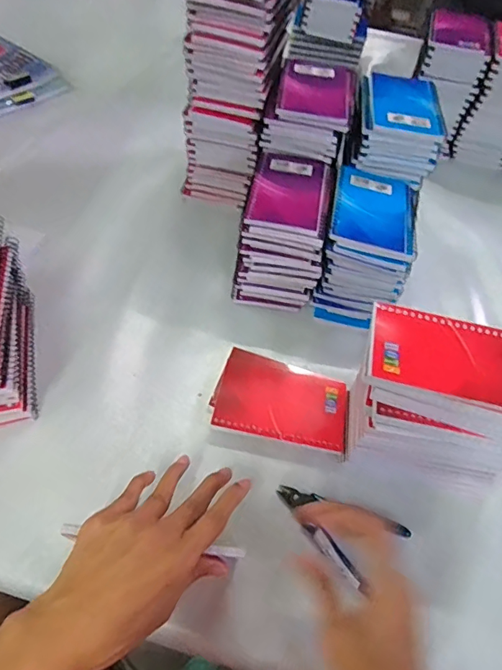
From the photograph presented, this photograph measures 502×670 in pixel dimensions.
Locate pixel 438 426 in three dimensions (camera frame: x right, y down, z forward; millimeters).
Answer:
(154, 75, 380)

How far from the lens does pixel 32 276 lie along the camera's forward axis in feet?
1.839

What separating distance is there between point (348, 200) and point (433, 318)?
7.81 inches

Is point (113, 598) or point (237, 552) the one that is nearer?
point (113, 598)

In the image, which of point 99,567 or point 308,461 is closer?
point 99,567

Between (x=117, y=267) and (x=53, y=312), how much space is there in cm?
10.2

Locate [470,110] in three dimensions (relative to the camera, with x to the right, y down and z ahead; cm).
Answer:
(35.5, -36.2, 74.9)

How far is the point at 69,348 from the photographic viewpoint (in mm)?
509

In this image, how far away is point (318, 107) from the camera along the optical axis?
0.546 metres

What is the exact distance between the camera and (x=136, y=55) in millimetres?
1205

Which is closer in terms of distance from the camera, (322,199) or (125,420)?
(125,420)

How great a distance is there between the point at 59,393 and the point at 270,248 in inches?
10.69

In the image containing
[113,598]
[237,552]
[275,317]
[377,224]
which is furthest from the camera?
[275,317]

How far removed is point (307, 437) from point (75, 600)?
0.246 metres

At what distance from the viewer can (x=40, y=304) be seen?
535 millimetres

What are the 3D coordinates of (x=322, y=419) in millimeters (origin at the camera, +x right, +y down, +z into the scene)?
(72, 85, 467)

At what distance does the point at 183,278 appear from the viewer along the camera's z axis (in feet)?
1.916

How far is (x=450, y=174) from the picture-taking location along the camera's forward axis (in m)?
0.841

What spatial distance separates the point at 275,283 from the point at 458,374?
25.2 cm

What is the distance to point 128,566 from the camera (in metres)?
0.290

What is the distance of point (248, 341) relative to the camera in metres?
0.535

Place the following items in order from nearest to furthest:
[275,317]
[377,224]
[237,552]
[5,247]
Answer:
[237,552] < [5,247] < [377,224] < [275,317]

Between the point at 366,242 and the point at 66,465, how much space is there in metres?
0.373
